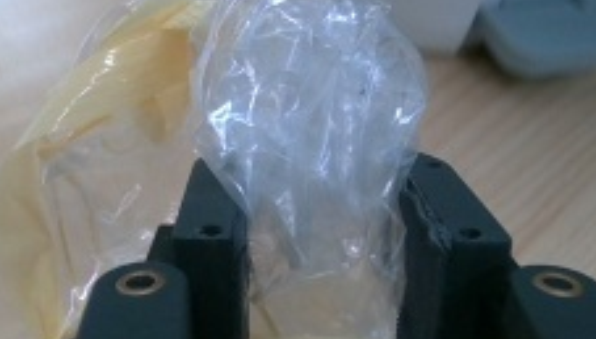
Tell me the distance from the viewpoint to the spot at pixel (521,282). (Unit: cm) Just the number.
7.7
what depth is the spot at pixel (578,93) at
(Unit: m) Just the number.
0.275
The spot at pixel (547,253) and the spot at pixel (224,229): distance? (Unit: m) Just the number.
0.172
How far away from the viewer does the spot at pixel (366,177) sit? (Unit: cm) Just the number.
9.9
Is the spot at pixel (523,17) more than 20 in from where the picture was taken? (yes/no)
No
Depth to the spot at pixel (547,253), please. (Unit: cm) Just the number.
21.7
